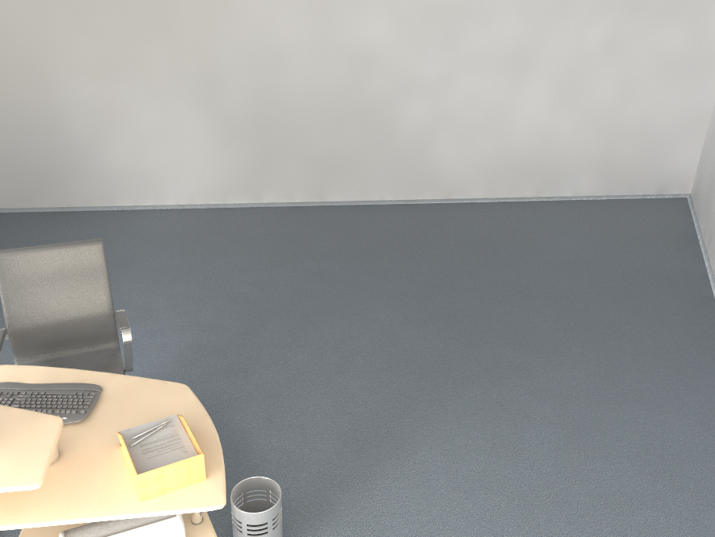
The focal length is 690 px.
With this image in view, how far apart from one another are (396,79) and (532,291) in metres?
2.38

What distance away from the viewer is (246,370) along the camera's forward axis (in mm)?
4272

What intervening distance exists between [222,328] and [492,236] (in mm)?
2716

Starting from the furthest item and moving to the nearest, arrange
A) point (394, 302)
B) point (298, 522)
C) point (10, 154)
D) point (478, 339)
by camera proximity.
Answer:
point (10, 154)
point (394, 302)
point (478, 339)
point (298, 522)

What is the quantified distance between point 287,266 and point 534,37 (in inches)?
124

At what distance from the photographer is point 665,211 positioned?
6.95 meters

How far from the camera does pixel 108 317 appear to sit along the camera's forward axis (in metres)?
3.46

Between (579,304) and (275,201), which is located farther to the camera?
(275,201)

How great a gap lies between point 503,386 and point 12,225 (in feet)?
14.7

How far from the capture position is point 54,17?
5734 millimetres

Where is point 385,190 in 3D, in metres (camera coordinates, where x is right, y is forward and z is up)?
(0.28, 6.84, 0.76)

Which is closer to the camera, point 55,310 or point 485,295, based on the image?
point 55,310

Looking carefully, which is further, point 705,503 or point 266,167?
point 266,167

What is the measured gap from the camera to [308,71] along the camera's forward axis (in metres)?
6.22

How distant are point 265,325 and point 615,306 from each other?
258 centimetres

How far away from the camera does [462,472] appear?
3.53 meters

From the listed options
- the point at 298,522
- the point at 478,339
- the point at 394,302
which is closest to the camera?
the point at 298,522

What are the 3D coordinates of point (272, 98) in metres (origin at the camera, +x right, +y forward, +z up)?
(-0.76, 6.28, 1.53)

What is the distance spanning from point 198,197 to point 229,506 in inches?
152

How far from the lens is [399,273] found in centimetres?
551

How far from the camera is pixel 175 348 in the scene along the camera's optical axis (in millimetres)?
4464

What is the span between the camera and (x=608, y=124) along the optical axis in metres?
6.87

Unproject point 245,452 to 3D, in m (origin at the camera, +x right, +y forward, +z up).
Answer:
(-0.58, 3.61, -0.96)
